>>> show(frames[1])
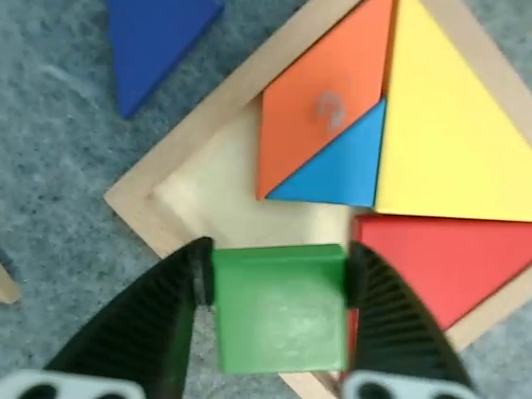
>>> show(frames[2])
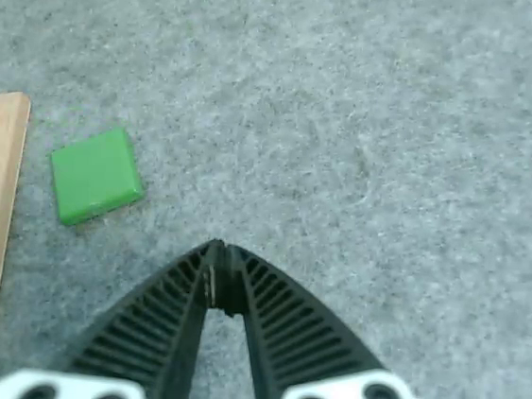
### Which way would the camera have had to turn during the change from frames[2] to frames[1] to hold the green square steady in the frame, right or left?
right

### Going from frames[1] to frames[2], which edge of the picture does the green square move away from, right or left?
right

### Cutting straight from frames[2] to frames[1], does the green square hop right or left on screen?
right

